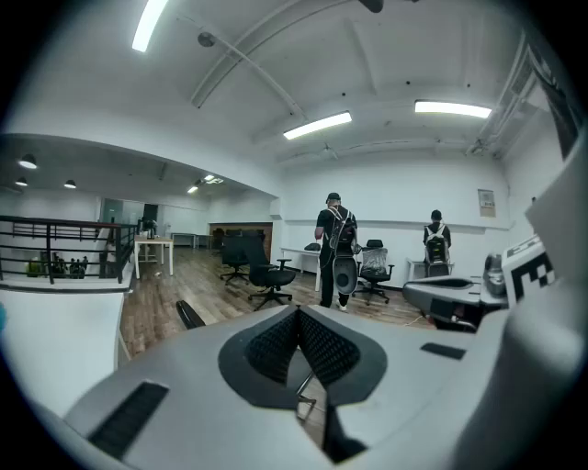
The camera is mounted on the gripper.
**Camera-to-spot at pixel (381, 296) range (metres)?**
2.32 metres.

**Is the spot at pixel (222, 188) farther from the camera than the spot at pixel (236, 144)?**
Yes.

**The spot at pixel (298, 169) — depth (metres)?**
3.91 metres.

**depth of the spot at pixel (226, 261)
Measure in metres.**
2.59 metres.

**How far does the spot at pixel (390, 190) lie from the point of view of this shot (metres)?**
2.64 metres.

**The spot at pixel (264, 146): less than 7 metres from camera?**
Yes.

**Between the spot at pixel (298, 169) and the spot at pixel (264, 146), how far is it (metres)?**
1.18 metres.

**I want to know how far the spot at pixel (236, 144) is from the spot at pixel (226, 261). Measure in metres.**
2.65 metres.

